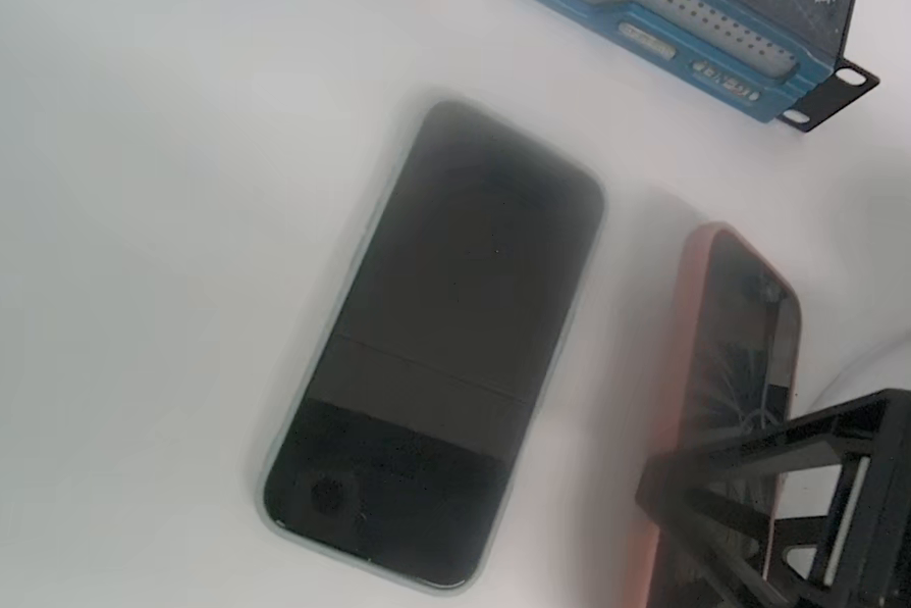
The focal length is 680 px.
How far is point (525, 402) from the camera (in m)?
0.229
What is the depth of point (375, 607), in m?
0.215
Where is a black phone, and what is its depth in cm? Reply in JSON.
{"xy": [407, 429], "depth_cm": 21.6}
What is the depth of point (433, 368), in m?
0.221
